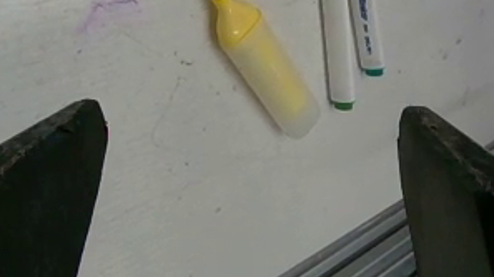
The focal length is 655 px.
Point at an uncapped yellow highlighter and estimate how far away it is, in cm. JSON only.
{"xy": [260, 62], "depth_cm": 29.8}
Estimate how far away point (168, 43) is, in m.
0.275
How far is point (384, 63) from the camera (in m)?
0.386
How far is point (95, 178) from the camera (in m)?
0.145
